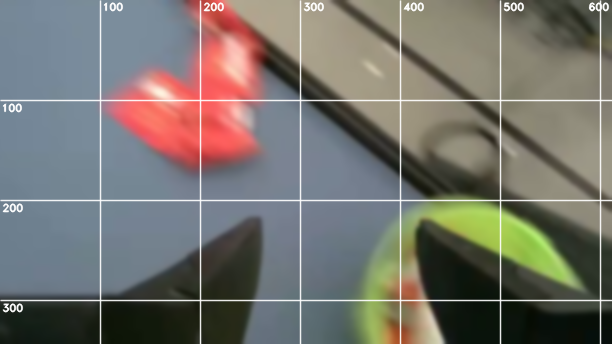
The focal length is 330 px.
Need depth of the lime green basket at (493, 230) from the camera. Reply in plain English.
Roughly 0.232 m from the viewpoint.
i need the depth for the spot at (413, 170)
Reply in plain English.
Approximately 0.340 m.
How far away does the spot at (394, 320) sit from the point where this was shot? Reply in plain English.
Roughly 0.227 m from the viewpoint.
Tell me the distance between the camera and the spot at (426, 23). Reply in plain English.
1.721 m, roughly.
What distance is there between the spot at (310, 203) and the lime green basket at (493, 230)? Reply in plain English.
That's roughly 0.159 m.
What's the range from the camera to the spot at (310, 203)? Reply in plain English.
It's about 0.322 m away.
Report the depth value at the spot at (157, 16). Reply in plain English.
Around 0.381 m.
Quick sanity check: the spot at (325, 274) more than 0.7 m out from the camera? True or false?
False
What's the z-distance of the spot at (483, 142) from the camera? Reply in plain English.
1.474 m from the camera.
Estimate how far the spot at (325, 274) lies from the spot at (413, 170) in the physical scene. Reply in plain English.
That's roughly 0.141 m.
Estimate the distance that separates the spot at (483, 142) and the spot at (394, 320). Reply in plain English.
roughly 1.475 m
